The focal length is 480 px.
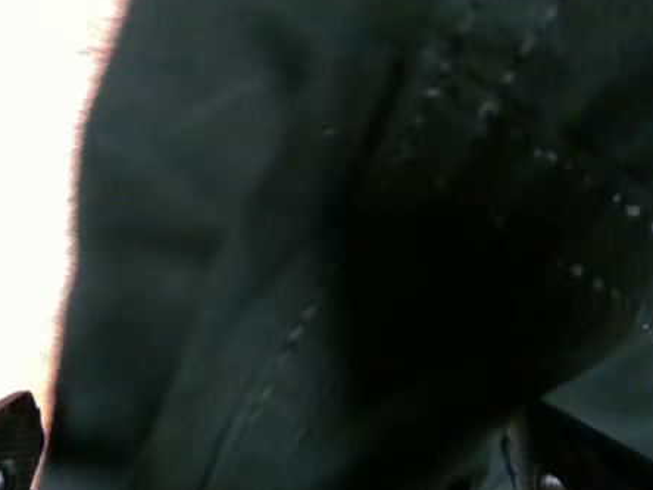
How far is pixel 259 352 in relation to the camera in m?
0.109

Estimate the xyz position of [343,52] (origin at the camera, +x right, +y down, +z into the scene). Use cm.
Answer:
(0.3, -3.6, 9.1)

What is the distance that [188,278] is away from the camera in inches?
4.15

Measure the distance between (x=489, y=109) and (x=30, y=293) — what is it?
11.1cm

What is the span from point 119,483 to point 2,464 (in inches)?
1.88

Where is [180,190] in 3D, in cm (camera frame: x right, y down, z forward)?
(-3.1, -1.2, 9.9)

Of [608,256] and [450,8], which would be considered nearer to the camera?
[450,8]

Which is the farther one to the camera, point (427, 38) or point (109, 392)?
point (109, 392)

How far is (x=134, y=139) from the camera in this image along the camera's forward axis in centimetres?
9.4

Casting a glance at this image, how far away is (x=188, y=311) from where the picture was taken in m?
0.107

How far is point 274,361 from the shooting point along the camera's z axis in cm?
11.0

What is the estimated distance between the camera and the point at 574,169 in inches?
4.02

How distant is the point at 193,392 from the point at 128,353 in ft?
0.059

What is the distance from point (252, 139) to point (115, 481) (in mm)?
94

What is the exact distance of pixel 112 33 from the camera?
8.5 centimetres

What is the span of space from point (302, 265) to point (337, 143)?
0.090ft

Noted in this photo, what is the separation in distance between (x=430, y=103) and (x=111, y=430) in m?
0.107

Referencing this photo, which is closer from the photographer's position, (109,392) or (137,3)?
(137,3)

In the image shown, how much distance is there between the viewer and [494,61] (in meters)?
0.093

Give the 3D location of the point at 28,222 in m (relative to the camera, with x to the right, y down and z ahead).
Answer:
(-0.067, -0.005, 0.101)

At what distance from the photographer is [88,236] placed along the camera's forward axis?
10.2cm
